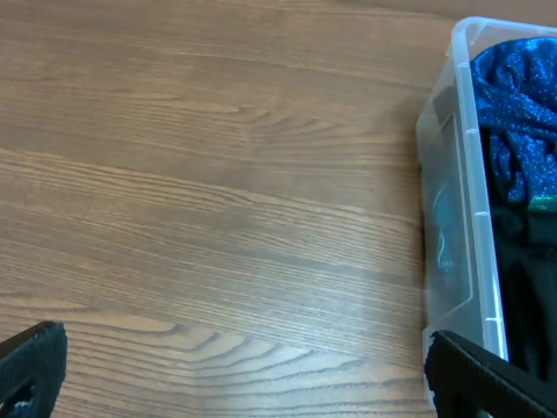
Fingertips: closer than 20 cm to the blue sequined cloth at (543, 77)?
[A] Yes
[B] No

[B]

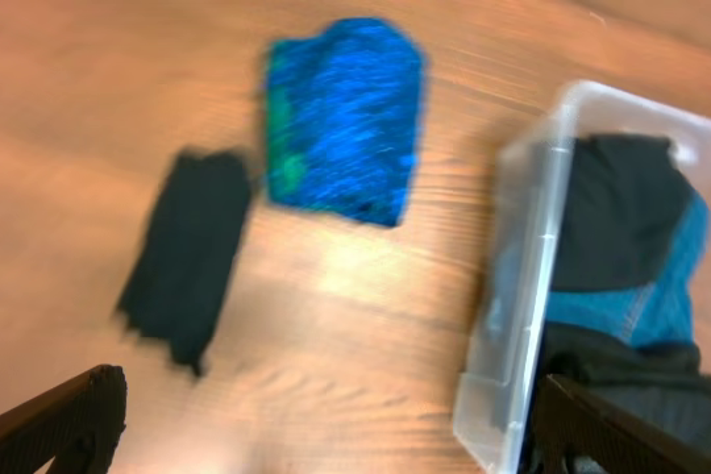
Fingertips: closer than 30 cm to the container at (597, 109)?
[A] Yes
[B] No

[B]

